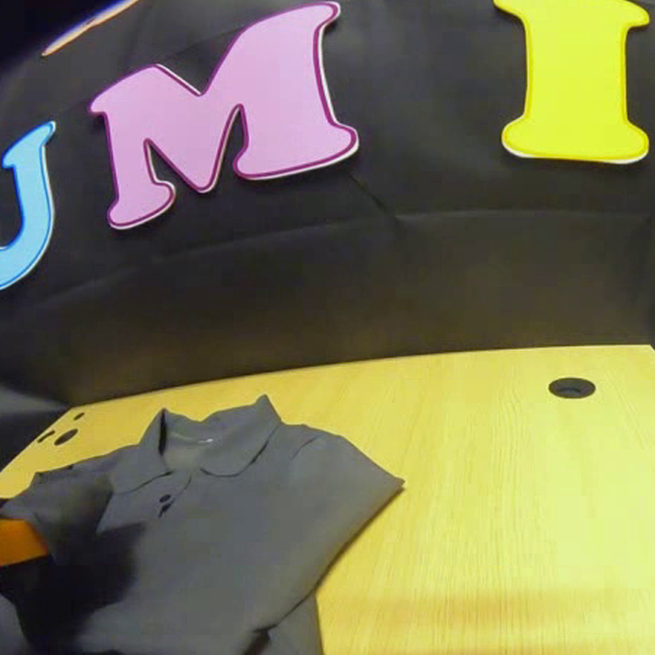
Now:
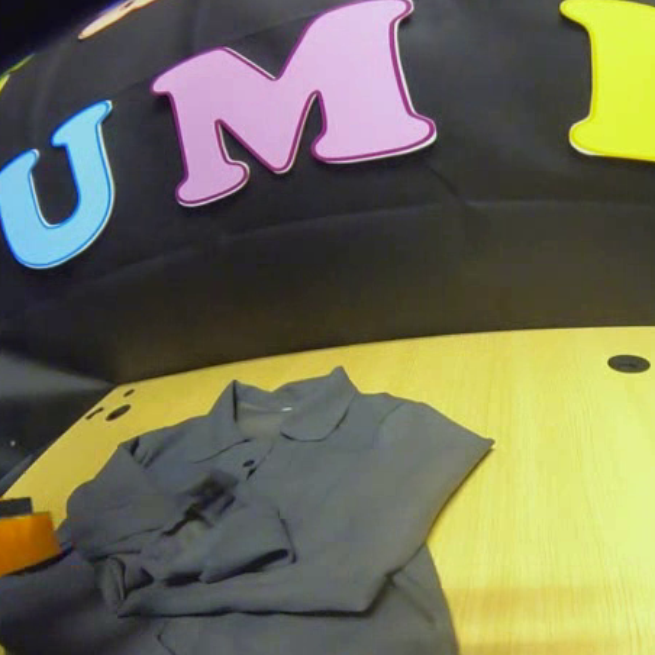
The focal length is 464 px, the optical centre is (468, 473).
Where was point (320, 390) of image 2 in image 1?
[243, 420]
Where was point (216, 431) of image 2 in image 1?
[143, 461]
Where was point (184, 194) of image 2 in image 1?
[115, 217]
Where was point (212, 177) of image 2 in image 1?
[140, 198]
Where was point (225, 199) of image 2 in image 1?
[153, 220]
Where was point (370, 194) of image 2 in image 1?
[297, 211]
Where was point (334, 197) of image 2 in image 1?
[260, 215]
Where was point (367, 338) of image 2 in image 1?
[302, 362]
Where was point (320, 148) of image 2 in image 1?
[242, 164]
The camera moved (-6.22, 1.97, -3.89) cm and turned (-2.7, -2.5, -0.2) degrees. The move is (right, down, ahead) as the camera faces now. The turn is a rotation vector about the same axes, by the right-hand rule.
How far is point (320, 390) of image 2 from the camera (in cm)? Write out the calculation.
Match in image 1: (243, 420)
Lens distortion: too large to triangulate
Depth by eye ≈ 54.1 cm
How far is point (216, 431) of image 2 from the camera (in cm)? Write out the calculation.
Match in image 1: (143, 461)
Lens distortion: too large to triangulate
Depth by eye ≈ 53.0 cm
